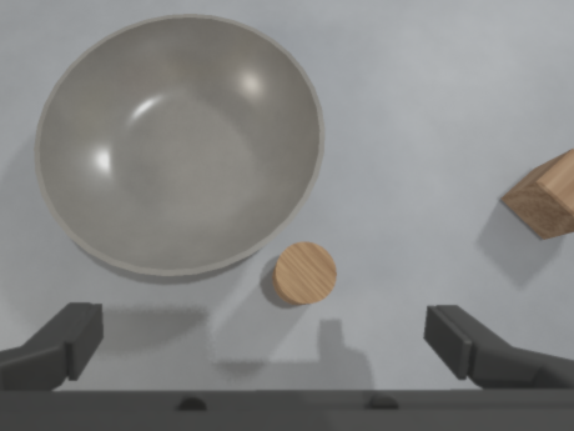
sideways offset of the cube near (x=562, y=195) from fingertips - Right by 16.8 cm
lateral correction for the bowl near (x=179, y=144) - Left
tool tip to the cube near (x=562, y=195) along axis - 8.4 cm
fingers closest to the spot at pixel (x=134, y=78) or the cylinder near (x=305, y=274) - The cylinder near (x=305, y=274)
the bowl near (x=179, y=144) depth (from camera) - 24.3 cm
